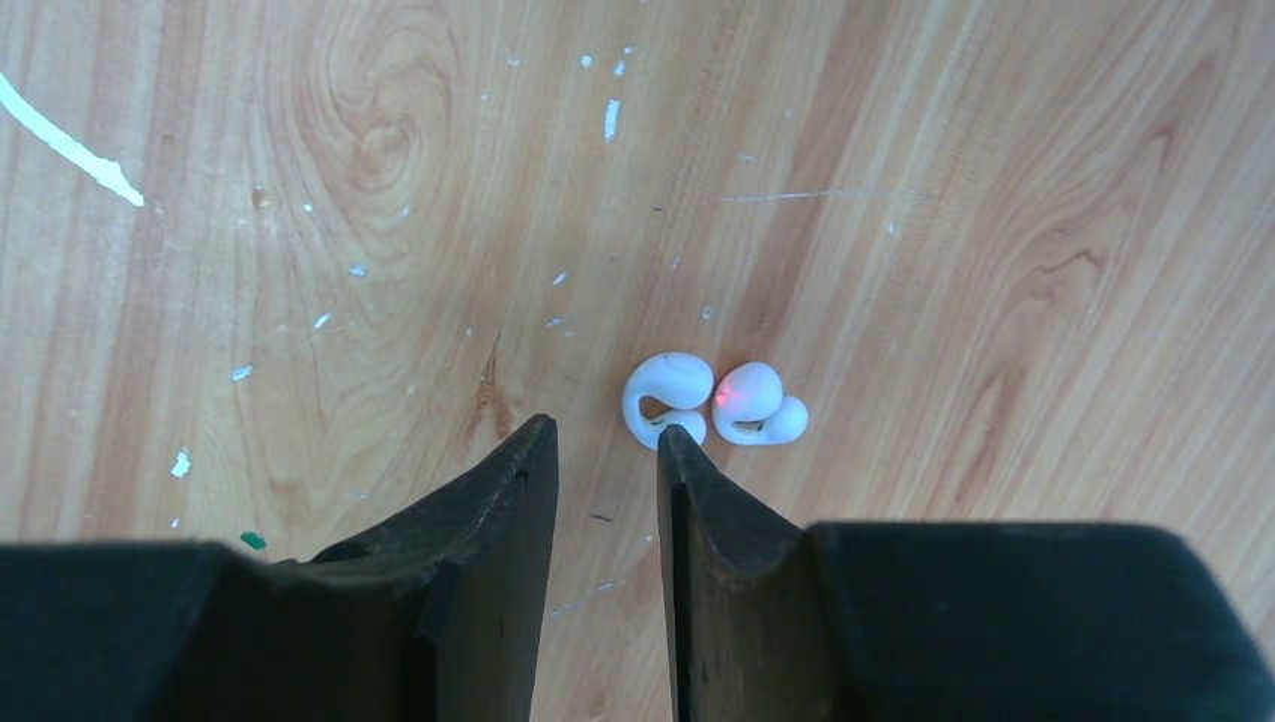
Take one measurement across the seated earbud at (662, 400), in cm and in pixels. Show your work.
Actual size ≈ 2.2 cm
Opposite edges: (623, 400), (705, 400)
Size in pixels = 705 - 623 = 82 px
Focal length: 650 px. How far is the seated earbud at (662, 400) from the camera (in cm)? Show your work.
Depth = focal length · actual size / size in pixels = 650 · 2.2 / 82 = 17.4 cm
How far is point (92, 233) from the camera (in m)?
0.127
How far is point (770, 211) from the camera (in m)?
0.165
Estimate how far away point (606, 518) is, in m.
0.183
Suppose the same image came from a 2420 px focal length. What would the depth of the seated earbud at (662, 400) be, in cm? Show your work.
Depth = focal length · actual size / size in pixels = 2420 · 2.2 / 82 = 64.9 cm
